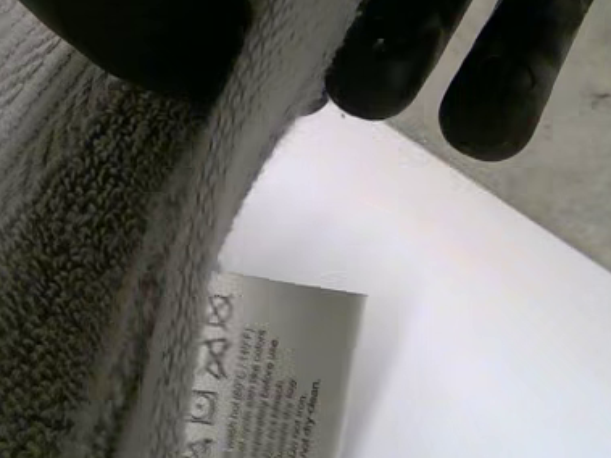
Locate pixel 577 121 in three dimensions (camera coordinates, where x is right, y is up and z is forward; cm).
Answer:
(20.4, 8.1, 47.4)

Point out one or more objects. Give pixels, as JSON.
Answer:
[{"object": "white care label", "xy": [263, 410]}]

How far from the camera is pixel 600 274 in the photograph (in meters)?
0.482

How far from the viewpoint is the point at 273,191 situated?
0.382 m

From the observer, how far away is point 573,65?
1.512 feet

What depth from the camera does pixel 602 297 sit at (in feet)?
1.507

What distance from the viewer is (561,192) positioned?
0.498 m

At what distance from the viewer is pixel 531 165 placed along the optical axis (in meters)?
0.499

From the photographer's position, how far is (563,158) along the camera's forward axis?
0.488m

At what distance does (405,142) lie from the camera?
0.503m

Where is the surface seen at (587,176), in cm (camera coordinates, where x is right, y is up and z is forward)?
(21.5, 4.0, 48.7)
